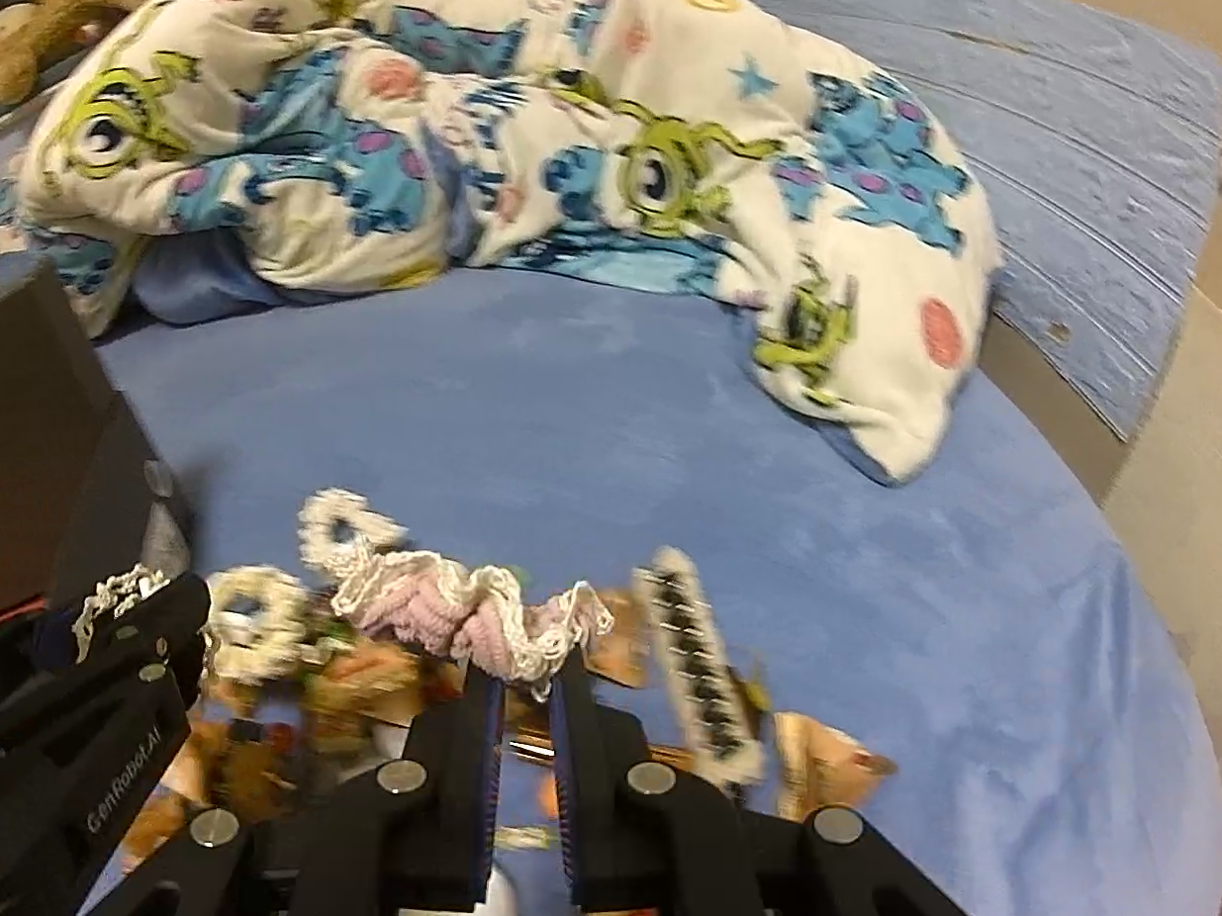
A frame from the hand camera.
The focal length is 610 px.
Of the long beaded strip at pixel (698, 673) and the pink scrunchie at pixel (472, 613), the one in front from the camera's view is the pink scrunchie.
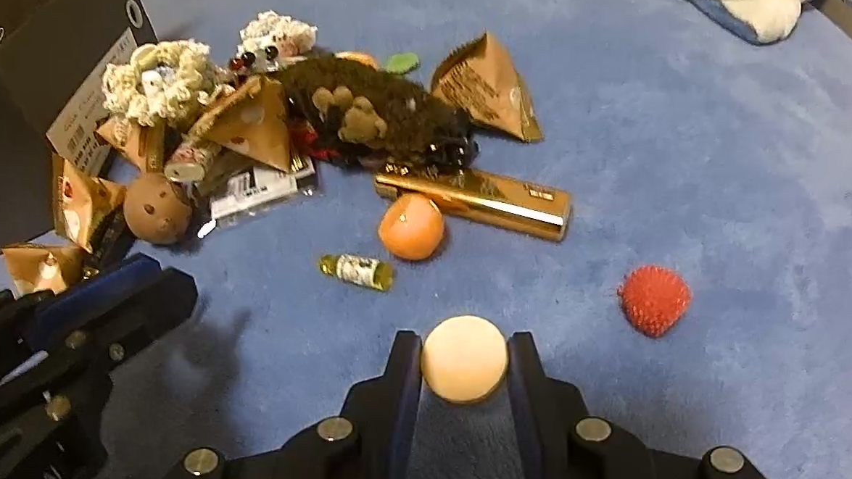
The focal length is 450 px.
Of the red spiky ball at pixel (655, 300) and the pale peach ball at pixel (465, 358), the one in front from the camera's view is the pale peach ball.
